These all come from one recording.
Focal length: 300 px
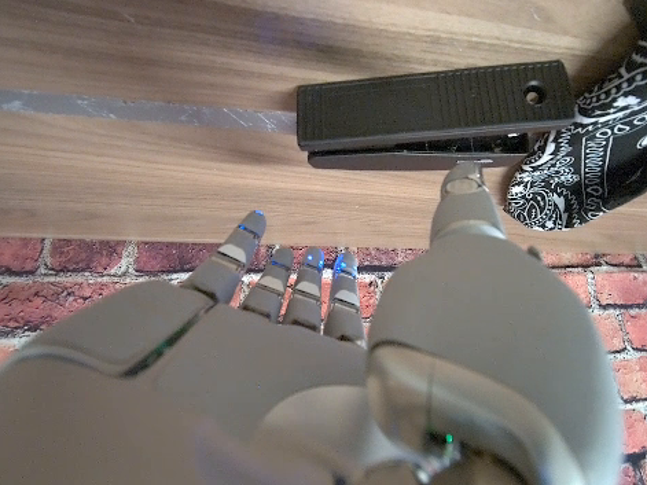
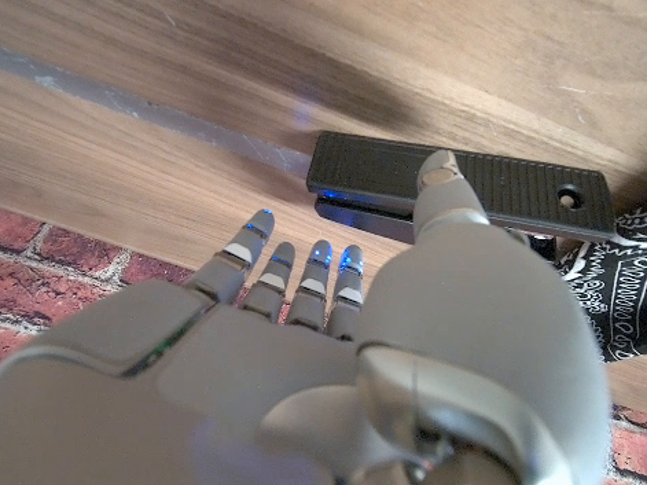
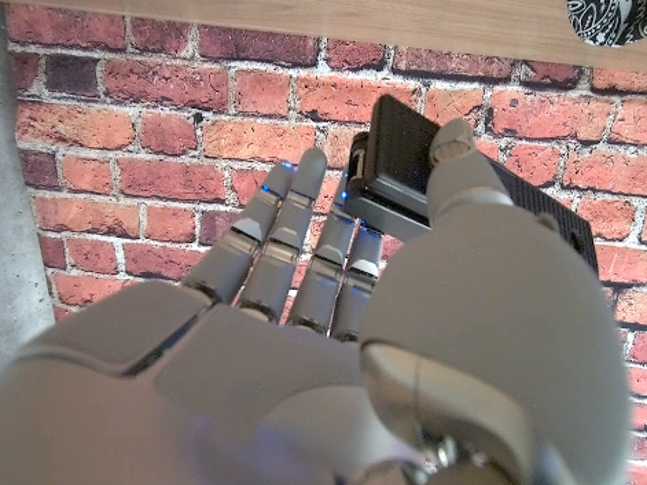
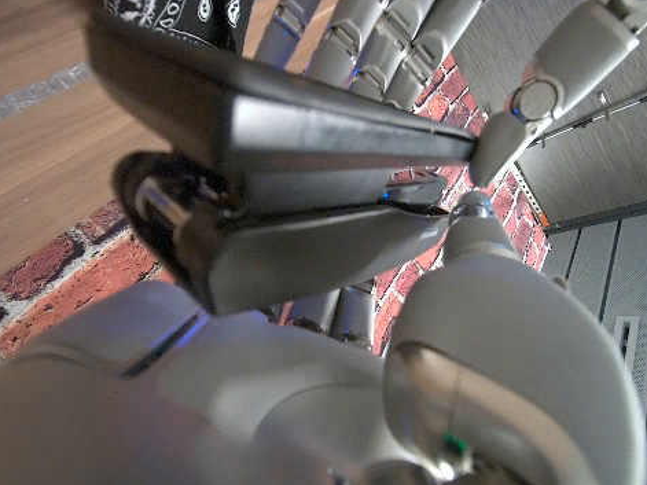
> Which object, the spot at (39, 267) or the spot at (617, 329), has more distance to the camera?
spot at (617, 329)
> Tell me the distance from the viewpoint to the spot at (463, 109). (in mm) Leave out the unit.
910
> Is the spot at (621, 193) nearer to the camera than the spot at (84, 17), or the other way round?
spot at (84, 17)
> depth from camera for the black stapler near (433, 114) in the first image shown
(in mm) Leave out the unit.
175
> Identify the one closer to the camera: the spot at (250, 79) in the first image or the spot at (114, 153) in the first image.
spot at (250, 79) in the first image
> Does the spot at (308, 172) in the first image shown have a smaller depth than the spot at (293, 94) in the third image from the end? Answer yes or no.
no
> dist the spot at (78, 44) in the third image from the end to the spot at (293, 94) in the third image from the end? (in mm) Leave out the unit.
122
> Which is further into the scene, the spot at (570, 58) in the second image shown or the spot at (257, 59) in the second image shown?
spot at (257, 59) in the second image shown
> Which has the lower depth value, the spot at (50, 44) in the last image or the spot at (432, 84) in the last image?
spot at (50, 44) in the last image
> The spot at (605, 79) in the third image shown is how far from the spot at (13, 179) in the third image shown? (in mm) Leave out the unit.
951
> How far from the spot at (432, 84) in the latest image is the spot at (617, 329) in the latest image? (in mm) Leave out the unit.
1432
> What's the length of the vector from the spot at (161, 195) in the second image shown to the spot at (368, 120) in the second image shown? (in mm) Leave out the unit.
208
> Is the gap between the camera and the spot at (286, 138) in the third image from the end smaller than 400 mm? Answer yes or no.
yes
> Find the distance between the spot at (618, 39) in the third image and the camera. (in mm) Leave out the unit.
247
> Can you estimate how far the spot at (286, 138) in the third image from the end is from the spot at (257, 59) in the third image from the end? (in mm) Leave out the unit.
45
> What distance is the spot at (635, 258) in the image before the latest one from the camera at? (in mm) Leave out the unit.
492
